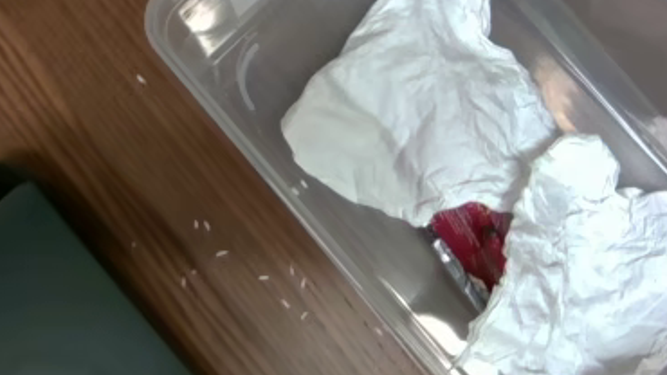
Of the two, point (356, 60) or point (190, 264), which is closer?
point (356, 60)

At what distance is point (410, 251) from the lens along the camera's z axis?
34.9cm

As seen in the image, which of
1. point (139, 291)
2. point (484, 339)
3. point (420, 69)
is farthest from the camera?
point (139, 291)

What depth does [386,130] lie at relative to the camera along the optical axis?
12.54 inches

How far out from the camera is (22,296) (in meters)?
0.33

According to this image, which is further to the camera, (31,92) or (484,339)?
(31,92)

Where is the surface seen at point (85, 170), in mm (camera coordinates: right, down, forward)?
(-151, -11, 340)

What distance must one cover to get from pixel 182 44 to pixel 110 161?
83 mm

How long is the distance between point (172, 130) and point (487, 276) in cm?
19.5

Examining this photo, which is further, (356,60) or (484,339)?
(356,60)

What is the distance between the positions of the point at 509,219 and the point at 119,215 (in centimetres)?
22.0

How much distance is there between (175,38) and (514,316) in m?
0.24

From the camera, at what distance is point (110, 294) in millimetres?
335

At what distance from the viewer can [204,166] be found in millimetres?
345

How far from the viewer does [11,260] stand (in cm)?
33.1

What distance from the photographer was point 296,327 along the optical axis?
0.34 meters

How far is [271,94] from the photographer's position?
1.133 ft

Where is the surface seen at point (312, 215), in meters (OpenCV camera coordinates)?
(-0.013, 0.016, 0.344)

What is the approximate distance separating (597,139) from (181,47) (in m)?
0.24

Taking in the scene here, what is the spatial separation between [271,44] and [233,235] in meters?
0.12

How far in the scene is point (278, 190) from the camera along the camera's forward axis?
1.125 feet

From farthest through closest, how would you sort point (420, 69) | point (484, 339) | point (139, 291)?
point (139, 291) → point (420, 69) → point (484, 339)

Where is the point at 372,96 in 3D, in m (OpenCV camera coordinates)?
(0.019, -0.048, 0.315)
